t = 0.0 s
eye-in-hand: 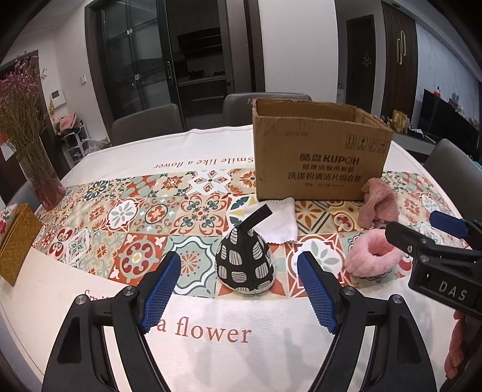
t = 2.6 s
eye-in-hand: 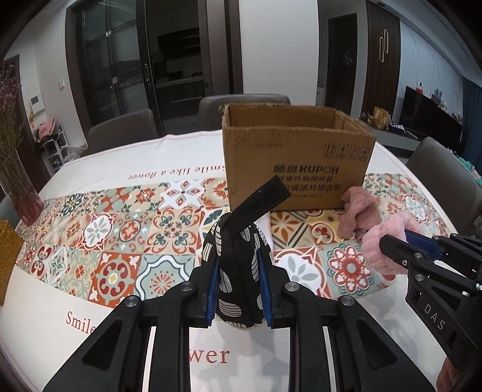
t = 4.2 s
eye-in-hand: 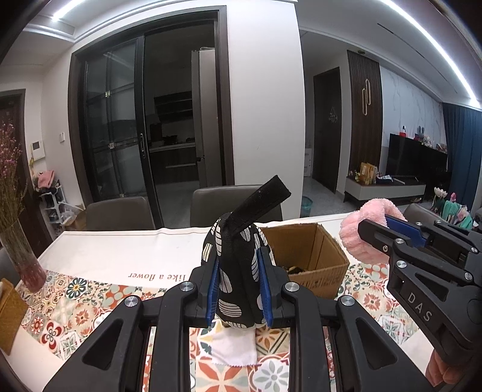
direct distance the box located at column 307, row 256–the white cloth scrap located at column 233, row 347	28 cm
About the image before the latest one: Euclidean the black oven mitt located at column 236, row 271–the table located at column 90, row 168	72 cm
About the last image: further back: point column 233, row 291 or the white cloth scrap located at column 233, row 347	The white cloth scrap located at column 233, row 347
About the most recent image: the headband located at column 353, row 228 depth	15 cm
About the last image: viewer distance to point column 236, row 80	116 cm
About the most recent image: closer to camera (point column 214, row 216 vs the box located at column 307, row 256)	The box located at column 307, row 256
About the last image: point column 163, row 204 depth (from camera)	261 cm
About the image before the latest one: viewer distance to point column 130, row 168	47 cm
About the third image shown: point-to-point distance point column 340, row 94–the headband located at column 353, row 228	301 cm
